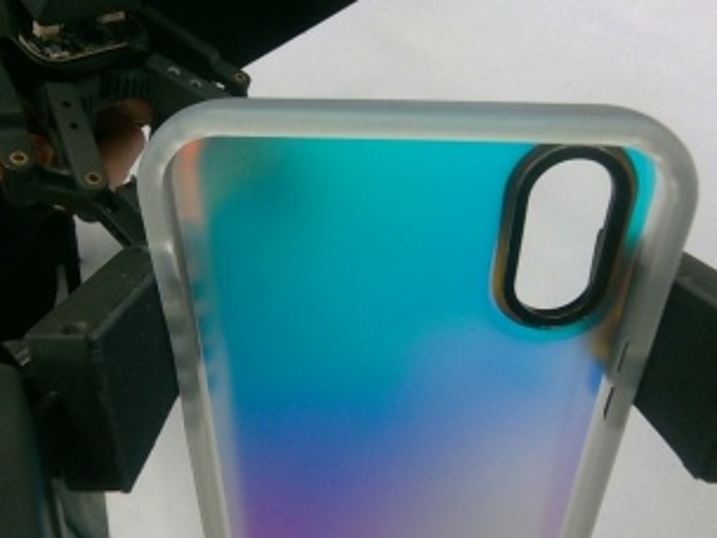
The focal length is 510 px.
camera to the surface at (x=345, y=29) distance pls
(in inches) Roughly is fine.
17 inches
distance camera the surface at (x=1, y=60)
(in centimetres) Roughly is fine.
18 centimetres
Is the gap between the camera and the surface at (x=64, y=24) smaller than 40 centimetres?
Yes
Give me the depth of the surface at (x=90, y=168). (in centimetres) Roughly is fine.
17 centimetres
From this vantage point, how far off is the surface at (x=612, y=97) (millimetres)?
299 millimetres
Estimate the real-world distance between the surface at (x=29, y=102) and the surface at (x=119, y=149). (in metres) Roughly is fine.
0.06 metres
